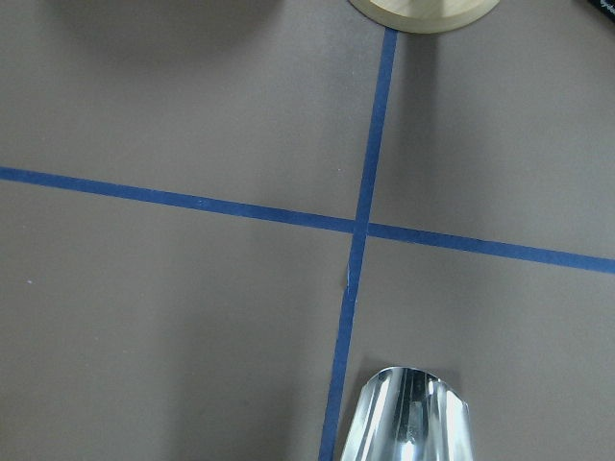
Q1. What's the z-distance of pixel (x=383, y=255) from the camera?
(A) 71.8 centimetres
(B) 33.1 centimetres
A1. (B) 33.1 centimetres

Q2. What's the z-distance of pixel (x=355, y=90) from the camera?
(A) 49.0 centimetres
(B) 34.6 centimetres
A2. (B) 34.6 centimetres

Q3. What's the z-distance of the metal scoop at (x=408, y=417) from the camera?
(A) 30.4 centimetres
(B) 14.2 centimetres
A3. (A) 30.4 centimetres

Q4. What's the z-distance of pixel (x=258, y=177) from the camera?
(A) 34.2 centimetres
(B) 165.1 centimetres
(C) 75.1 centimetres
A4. (A) 34.2 centimetres

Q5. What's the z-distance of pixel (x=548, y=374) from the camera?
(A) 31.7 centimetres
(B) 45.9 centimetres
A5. (A) 31.7 centimetres

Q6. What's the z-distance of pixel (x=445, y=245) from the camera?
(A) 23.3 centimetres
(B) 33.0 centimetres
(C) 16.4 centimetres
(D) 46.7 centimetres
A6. (B) 33.0 centimetres

